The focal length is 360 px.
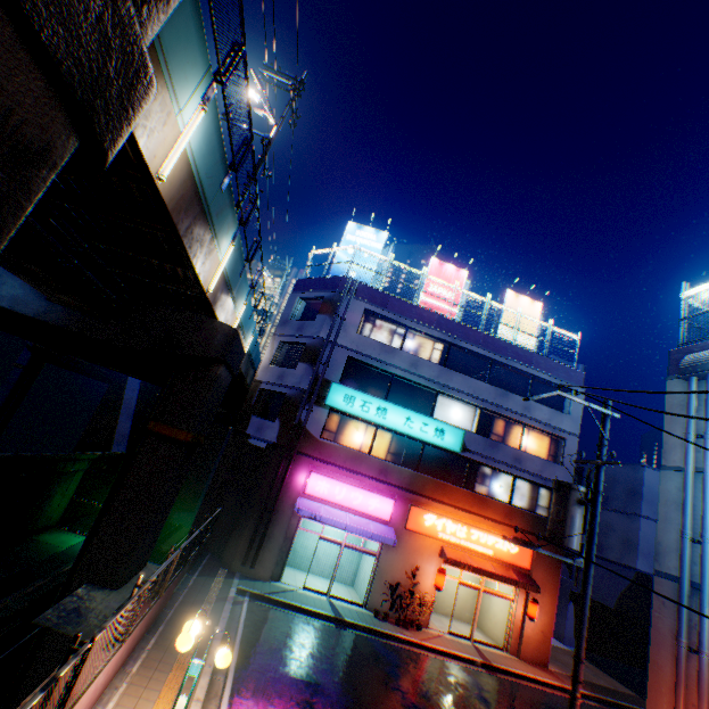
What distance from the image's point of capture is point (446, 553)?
705 inches

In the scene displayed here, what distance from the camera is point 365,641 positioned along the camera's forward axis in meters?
14.3

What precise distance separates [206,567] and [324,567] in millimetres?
7041

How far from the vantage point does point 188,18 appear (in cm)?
594

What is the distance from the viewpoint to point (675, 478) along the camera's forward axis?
10809mm

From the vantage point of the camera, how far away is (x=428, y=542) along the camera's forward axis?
18.5 metres

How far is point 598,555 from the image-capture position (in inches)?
914

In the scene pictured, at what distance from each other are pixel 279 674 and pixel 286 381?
39.9 ft

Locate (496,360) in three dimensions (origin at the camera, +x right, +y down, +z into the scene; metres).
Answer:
(8.44, 0.34, 21.69)

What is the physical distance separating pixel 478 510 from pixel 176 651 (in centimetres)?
1486

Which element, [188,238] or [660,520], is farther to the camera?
[660,520]

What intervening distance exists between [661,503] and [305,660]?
11.9m

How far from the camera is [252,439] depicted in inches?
752

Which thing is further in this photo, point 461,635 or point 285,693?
point 461,635

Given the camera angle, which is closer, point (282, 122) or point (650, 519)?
point (282, 122)

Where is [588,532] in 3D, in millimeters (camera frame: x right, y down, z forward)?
(6426, 4866, 10014)

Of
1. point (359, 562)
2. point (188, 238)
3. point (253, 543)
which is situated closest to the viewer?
point (188, 238)

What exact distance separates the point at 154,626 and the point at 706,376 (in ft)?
56.6

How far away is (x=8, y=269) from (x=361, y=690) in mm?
16280

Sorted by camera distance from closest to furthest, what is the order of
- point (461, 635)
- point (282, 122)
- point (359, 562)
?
point (282, 122), point (461, 635), point (359, 562)

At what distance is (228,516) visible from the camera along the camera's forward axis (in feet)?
59.1

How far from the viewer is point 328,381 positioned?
63.3ft

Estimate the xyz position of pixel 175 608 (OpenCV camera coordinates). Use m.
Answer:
(-5.64, 8.00, 11.40)
